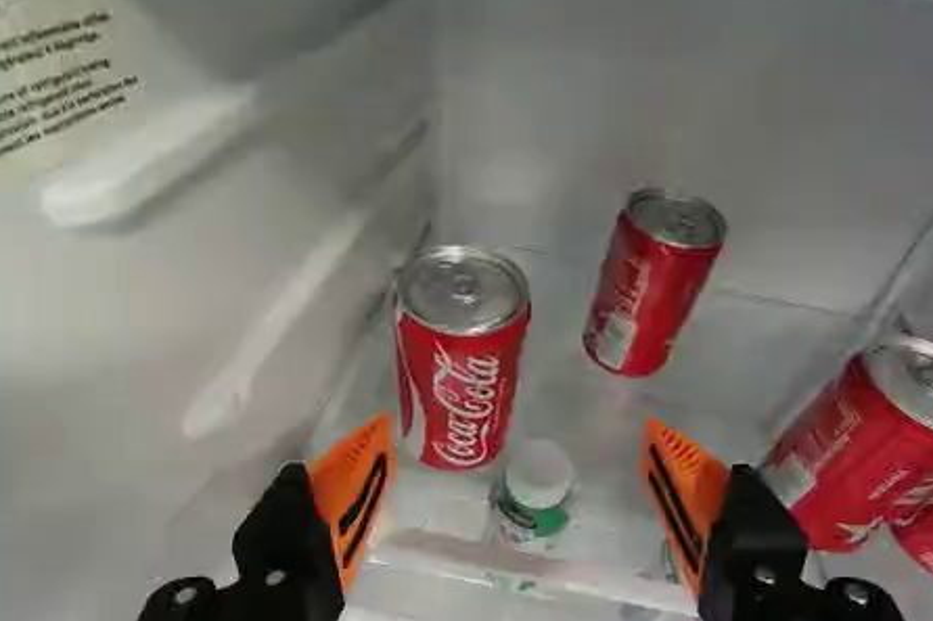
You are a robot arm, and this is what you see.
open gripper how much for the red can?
~5.2 centimeters
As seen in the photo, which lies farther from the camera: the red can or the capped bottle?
The capped bottle
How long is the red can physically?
~11.1 centimeters
